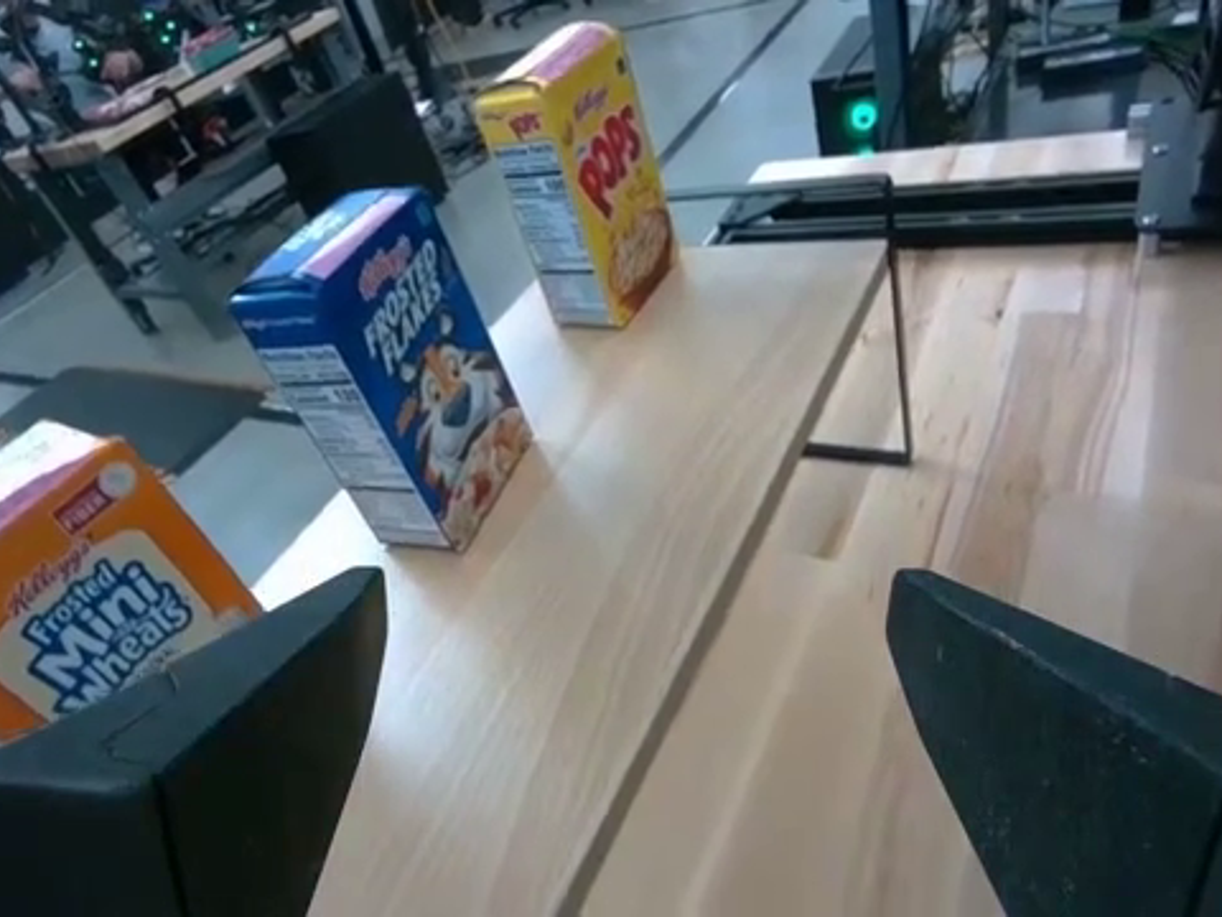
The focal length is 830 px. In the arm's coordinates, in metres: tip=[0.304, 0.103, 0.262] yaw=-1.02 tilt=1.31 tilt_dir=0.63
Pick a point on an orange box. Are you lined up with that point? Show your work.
Orange box: pixel (49, 582)
Going straight down, the gripper lands: below the image
Gap right in the image: about -0.158 m
Gap up in the image: about 0.075 m
Image right, in the arm's axes = (cos(yaw), sin(yaw)) = (cos(-1.02), sin(-1.02)) = (0.523, -0.852)
Image up, in the arm's axes = (-sin(yaw), cos(yaw)) = (0.852, 0.523)
Move = gap right * image right + gap up * image up = -0.158 * (0.523, -0.852) + 0.075 * (0.852, 0.523) = (-0.019, 0.174) m
Goal = tip + move = (0.304, 0.103) + (-0.019, 0.174) = (0.285, 0.277) m
Length of the move = sqrt((-0.019)^2 + 0.174^2) = 0.175 m
Lined up (within 0.02 m)? 0.175 >= 0.02, so no
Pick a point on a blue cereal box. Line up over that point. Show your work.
Blue cereal box: pixel (355, 309)
Going straight down, the gripper lands: below the image
Gap right in the image: about -0.087 m
Gap up in the image: about 0.167 m
Image right, in the arm's axes = (cos(yaw), sin(yaw)) = (cos(-1.02), sin(-1.02)) = (0.523, -0.852)
Image up, in the arm's axes = (-sin(yaw), cos(yaw)) = (0.852, 0.523)
Move = gap right * image right + gap up * image up = -0.087 * (0.523, -0.852) + 0.167 * (0.852, 0.523) = (0.097, 0.161) m
Goal = tip + move = (0.304, 0.103) + (0.097, 0.161) = (0.401, 0.264) m
Length of the move = sqrt(0.097^2 + 0.161^2) = 0.188 m
Lined up before moving (within 0.02 m)? 0.188 >= 0.02, so no
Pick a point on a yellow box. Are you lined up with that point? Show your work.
Yellow box: pixel (558, 110)
Going straight down, the gripper lands: below the image
Gap right in the image: about -0.015 m
Gap up in the image: about 0.298 m
Image right, in the arm's axes = (cos(yaw), sin(yaw)) = (cos(-1.02), sin(-1.02)) = (0.523, -0.852)
Image up, in the arm's axes = (-sin(yaw), cos(yaw)) = (0.852, 0.523)
Move = gap right * image right + gap up * image up = -0.015 * (0.523, -0.852) + 0.298 * (0.852, 0.523) = (0.246, 0.169) m
Goal = tip + move = (0.304, 0.103) + (0.246, 0.169) = (0.550, 0.272) m
Length of the move = sqrt(0.246^2 + 0.169^2) = 0.298 m
Lined up (within 0.02 m)? 0.298 >= 0.02, so no
